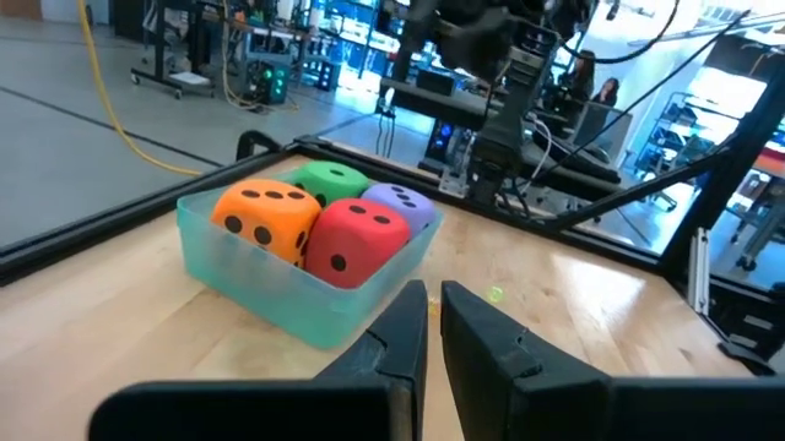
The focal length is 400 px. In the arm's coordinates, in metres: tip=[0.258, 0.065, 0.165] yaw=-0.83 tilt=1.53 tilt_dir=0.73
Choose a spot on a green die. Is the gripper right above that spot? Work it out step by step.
Green die: at (328, 181)
Going straight down, the gripper lands: below the picture
Gap right in the picture: about -0.067 m
Gap up in the picture: about 0.336 m
Picture right, in the arm's axes = (cos(yaw), sin(yaw)) = (cos(-0.83), sin(-0.83)) = (0.675, -0.738)
Picture up, in the arm's axes = (-sin(yaw), cos(yaw)) = (0.738, 0.675)
Move = gap right * picture right + gap up * picture up = -0.067 * (0.675, -0.738) + 0.336 * (0.738, 0.675) = (0.203, 0.276) m
New position = tip + move = (0.258, 0.065) + (0.203, 0.276) = (0.461, 0.341) m
Distance to move = sqrt(0.203^2 + 0.276^2) = 0.343 m
Lined up (within 0.02 m)? 0.343 >= 0.02, so no
